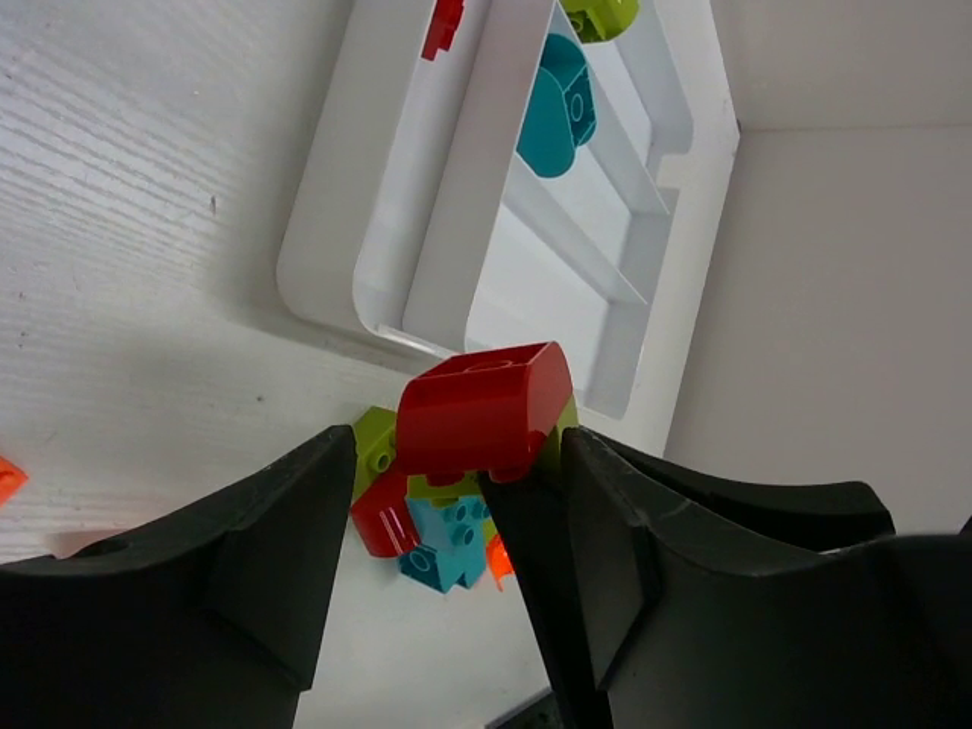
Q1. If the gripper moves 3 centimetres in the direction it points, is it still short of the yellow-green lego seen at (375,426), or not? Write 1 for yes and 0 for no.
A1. 1

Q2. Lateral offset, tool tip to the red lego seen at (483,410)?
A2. 0.4 centimetres right

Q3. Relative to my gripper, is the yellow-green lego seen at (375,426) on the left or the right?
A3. left

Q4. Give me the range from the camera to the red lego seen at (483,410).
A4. ~14.8 centimetres

